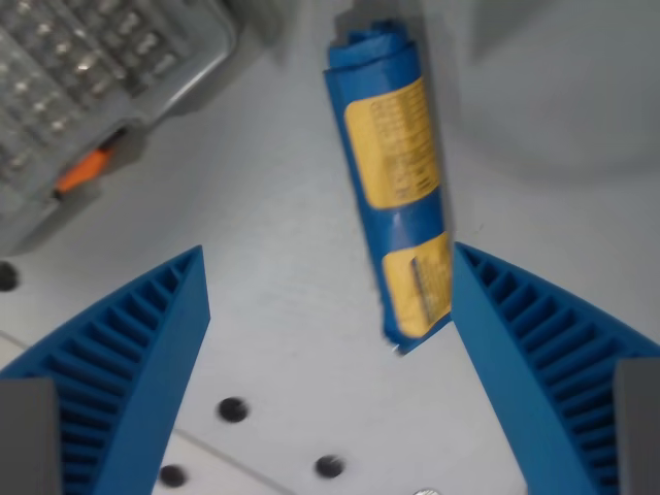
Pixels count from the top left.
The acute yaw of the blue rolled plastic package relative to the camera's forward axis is 12°.
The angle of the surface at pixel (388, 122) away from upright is 82°.
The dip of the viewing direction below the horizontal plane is 66°.
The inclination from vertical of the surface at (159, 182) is 90°.
